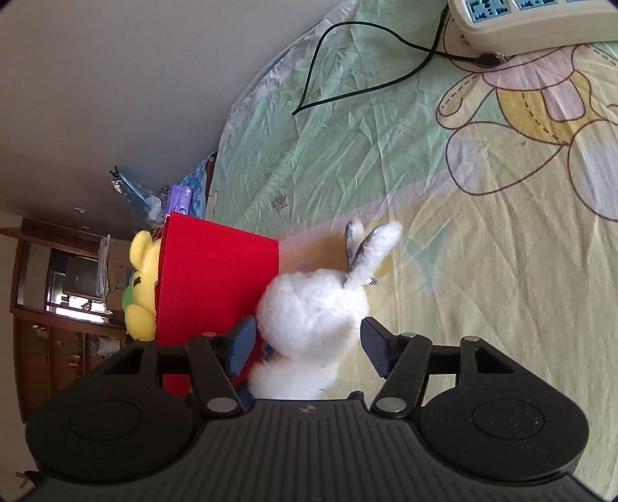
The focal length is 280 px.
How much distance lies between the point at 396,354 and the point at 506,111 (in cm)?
17.4

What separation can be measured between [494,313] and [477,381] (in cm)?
10.3

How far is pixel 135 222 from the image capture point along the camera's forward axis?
1597mm

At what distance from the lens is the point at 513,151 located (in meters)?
0.141

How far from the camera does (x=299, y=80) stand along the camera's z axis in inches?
14.87

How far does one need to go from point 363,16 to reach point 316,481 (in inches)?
16.42

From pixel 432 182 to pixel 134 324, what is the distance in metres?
0.264

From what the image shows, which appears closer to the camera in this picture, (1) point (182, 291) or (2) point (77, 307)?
(1) point (182, 291)

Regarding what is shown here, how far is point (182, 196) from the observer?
0.709 m

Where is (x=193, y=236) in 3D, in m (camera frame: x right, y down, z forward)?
(-0.109, -0.014, 0.258)

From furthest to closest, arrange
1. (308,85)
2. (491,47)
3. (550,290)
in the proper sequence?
(308,85)
(491,47)
(550,290)

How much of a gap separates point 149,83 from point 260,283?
22.36 inches

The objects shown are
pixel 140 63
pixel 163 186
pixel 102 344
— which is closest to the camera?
pixel 140 63

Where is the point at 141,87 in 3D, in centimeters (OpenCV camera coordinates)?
(-39.6, -38.7, 51.4)

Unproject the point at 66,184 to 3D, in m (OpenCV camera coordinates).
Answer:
(-1.222, -0.336, 1.035)

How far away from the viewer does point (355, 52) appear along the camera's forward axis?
11.10 inches

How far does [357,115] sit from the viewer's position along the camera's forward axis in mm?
264

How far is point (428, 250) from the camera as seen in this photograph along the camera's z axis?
18.2 centimetres

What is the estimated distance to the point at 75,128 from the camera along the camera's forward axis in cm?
62.9

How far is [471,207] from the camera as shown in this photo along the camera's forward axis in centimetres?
16.2

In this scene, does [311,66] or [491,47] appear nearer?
[491,47]

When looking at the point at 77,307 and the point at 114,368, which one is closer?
the point at 114,368

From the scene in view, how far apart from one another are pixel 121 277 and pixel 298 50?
4.262 ft
